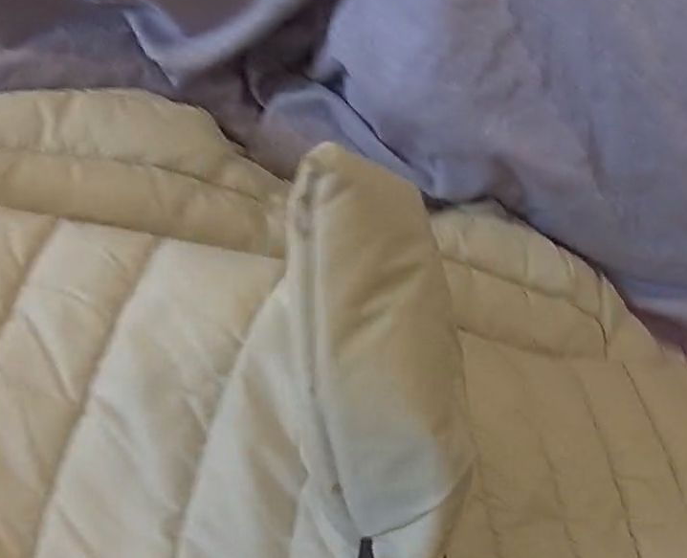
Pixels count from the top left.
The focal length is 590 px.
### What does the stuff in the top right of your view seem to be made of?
Soft, wrinkled fabric.

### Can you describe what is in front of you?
I see a cream, padded item with stitched quilting lines, which looks like a jacket with a raised collar or flap near the middle. Behind it, along the top of the view, is rumpled lilac-blue cloth that looks like bedding.

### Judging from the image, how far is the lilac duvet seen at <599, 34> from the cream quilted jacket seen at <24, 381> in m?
0.308m.

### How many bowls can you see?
None.

